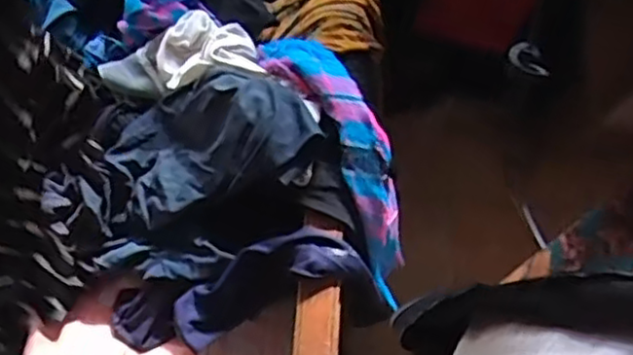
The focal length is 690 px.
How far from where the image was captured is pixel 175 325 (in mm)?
775

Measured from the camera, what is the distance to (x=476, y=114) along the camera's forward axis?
1.457 meters

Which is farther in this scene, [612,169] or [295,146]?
[612,169]

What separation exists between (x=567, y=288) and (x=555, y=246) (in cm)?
10.9

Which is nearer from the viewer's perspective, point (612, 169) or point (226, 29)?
point (226, 29)

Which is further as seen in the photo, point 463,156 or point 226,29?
point 463,156

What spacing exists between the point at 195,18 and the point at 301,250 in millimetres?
337

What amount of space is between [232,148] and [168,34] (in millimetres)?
199

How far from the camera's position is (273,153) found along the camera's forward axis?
2.441 feet

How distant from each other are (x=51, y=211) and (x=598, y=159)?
43.61 inches

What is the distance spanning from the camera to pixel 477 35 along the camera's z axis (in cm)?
124.4

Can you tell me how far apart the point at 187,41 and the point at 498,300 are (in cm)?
63.5

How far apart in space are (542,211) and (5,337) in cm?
131.5

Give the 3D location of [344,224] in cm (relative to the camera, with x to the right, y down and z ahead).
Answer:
(3.0, 5.1, 75.5)

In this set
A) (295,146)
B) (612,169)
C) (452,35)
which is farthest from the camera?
(612,169)

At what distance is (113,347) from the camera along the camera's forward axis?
0.844 m

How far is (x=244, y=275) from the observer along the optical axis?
766 millimetres

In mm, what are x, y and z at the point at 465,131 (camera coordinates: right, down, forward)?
(330, -101, 1526)

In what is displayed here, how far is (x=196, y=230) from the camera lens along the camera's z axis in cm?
79.7

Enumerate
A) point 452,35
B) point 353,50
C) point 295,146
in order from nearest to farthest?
point 295,146
point 353,50
point 452,35

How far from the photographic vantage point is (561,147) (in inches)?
57.24

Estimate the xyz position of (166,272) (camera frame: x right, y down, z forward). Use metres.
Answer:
(-0.179, 0.113, 0.815)

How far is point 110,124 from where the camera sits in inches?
33.80
